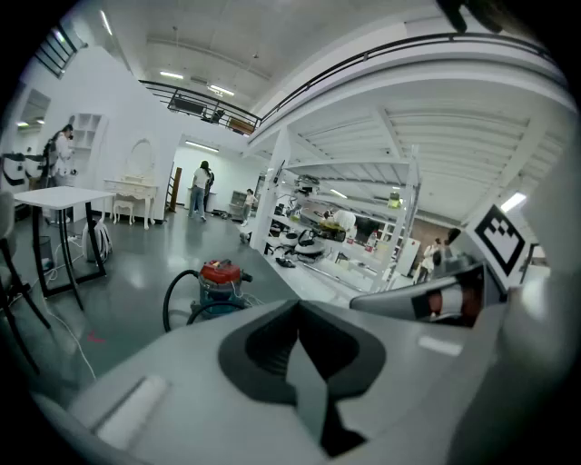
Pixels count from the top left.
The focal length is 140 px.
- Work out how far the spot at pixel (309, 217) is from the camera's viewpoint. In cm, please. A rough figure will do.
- About 199 cm.
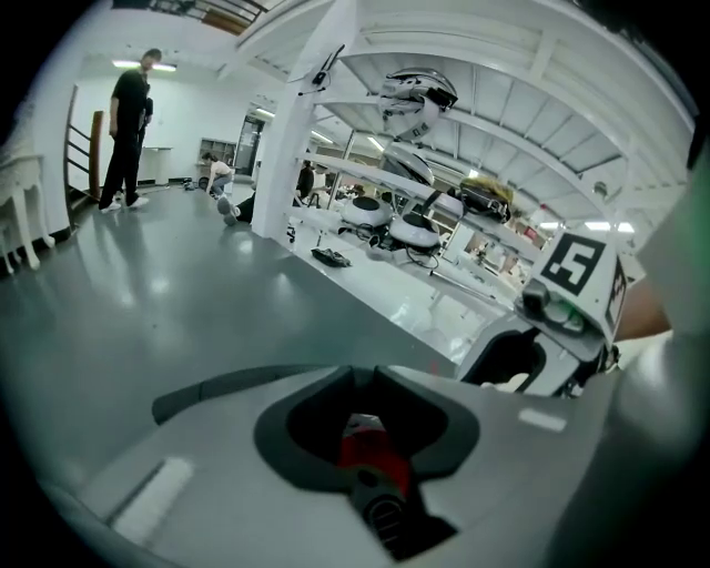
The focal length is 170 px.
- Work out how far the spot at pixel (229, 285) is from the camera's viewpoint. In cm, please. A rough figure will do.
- About 76 cm.
